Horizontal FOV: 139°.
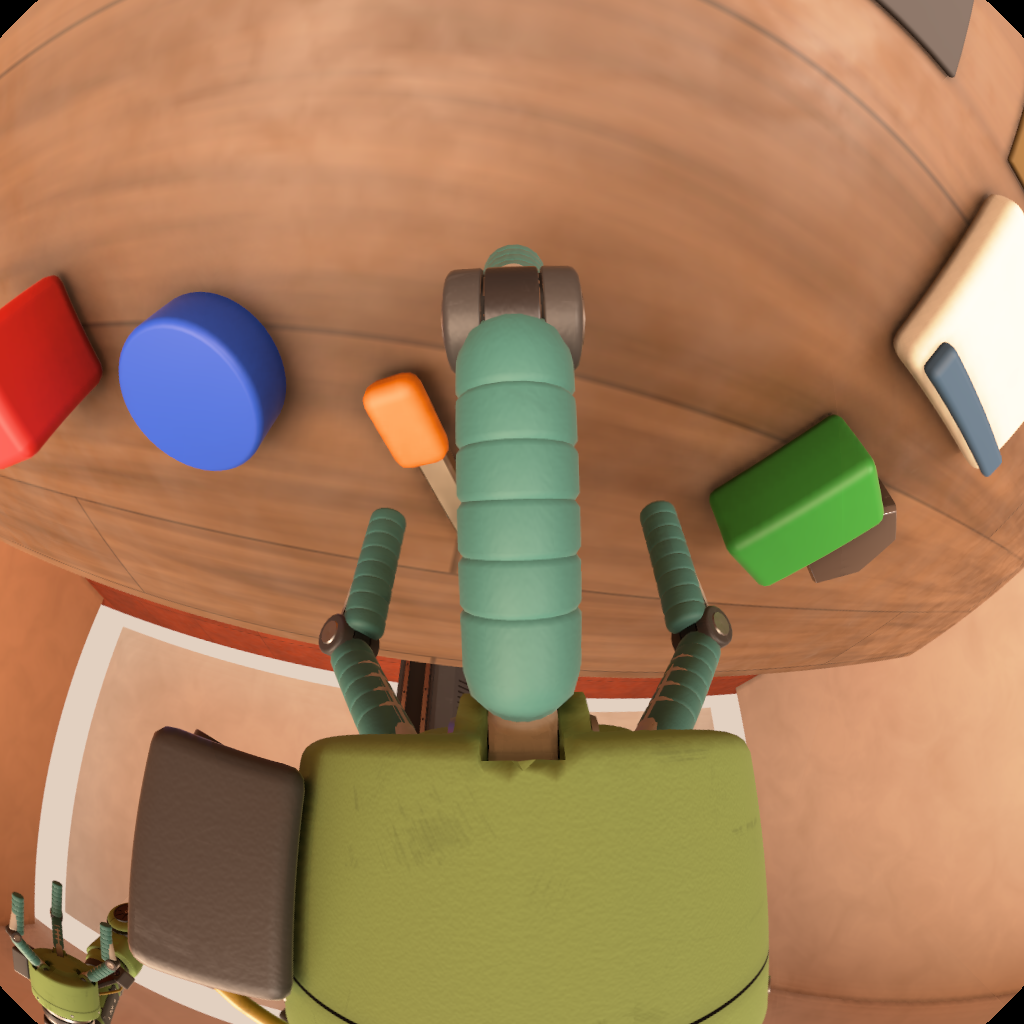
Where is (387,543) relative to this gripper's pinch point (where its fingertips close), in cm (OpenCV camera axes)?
(-4.5, 3.0, 0.8)

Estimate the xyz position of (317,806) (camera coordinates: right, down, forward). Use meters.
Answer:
(-0.025, 0.037, 0.040)

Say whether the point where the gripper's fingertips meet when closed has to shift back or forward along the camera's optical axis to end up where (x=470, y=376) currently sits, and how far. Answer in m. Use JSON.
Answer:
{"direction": "back", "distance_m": 0.089}

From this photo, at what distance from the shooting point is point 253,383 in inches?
4.69

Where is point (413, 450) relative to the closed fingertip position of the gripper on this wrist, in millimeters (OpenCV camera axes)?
(-39, -3, 18)

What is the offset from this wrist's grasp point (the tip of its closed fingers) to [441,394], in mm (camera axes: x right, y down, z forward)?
(-29, -25, 19)

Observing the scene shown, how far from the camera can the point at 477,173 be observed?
0.300ft

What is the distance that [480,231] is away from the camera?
10.5 cm

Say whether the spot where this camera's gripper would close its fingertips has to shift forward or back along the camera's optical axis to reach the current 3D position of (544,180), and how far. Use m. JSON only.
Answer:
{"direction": "back", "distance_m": 0.038}

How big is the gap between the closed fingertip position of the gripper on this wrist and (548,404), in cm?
9.0

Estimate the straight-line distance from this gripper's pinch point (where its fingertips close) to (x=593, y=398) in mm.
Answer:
42

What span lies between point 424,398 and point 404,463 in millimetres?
28

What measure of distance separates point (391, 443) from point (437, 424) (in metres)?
0.018

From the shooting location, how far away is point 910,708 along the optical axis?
1.530 meters

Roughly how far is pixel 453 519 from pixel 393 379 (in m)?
0.078

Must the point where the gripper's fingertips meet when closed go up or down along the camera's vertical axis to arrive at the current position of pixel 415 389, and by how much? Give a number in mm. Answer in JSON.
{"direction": "up", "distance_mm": 22}

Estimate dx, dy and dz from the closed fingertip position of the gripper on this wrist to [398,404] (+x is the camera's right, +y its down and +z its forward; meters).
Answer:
(-0.041, -0.017, 0.002)

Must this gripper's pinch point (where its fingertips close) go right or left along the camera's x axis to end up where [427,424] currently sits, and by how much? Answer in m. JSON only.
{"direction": "left", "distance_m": 0.032}

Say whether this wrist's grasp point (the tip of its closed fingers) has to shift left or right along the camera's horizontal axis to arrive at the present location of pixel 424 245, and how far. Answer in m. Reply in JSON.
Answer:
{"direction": "left", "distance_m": 0.029}

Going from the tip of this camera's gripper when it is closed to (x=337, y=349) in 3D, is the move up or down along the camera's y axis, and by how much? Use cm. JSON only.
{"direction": "up", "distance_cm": 3.9}
